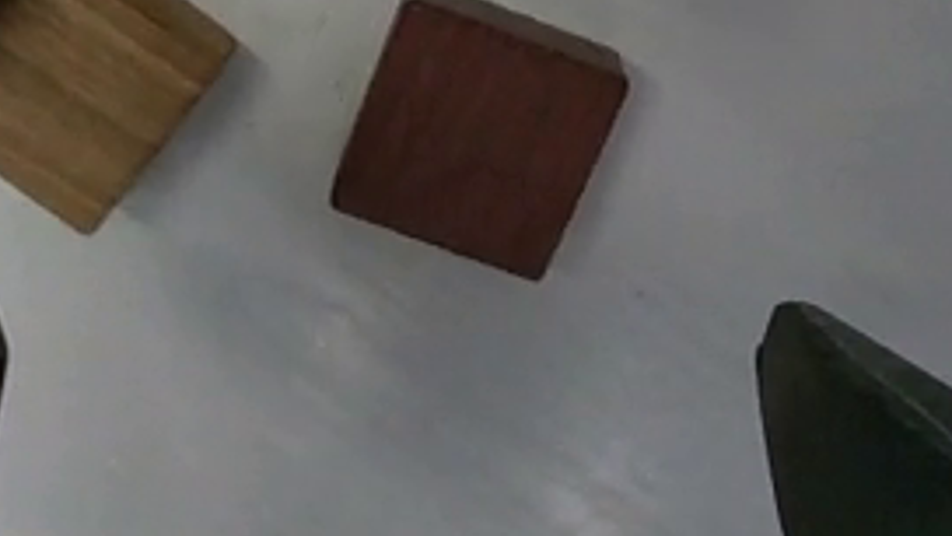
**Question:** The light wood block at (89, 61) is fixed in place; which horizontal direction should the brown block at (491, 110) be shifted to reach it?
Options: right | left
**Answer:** left

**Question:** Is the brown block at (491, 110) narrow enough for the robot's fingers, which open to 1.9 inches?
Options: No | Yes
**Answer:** Yes

